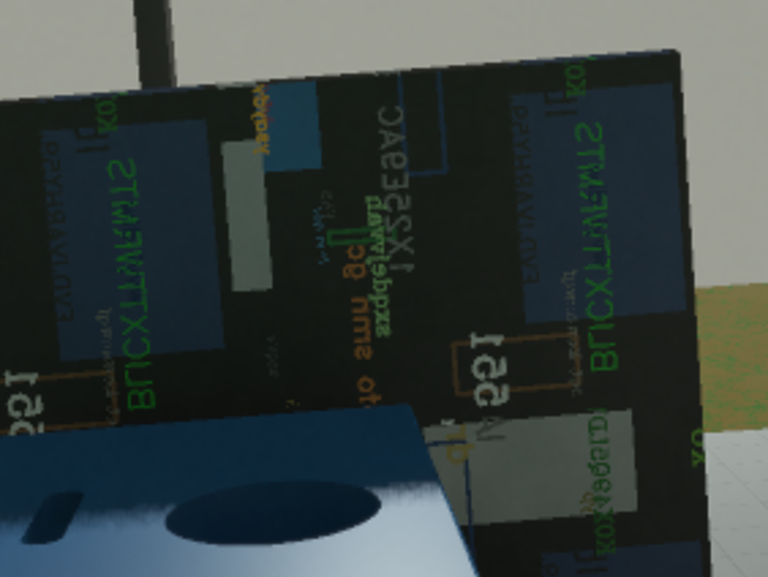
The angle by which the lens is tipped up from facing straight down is 82°.
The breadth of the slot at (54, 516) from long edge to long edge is 5 millimetres.
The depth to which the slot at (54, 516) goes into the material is 4 millimetres.
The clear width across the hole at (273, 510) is 25 millimetres.
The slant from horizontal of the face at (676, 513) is 90°.
